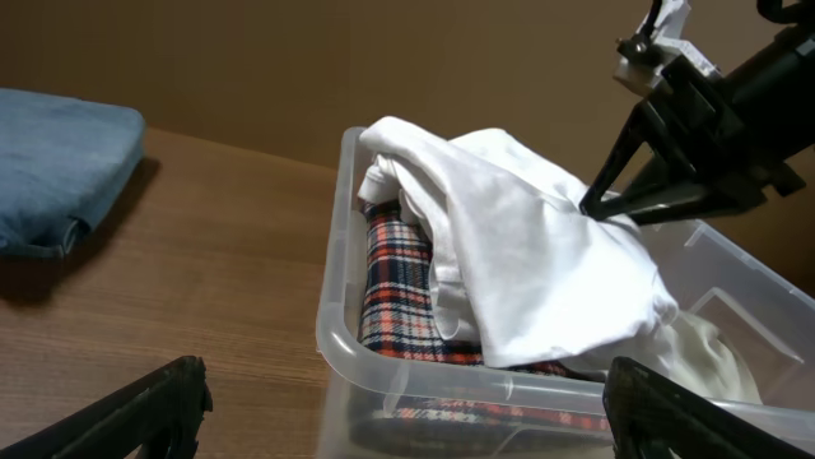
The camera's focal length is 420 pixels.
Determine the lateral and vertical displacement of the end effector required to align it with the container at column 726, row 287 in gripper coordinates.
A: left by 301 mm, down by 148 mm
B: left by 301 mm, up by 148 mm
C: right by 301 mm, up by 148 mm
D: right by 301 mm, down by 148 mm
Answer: D: right by 301 mm, down by 148 mm
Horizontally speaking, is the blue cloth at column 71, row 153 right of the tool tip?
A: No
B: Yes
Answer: A: No
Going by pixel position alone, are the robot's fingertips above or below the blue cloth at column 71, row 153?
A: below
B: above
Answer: A: below
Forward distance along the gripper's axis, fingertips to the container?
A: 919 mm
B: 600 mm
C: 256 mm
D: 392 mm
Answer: C: 256 mm
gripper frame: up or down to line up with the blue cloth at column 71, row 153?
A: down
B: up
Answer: A: down
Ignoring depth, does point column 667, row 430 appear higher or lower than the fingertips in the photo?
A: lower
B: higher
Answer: A: lower
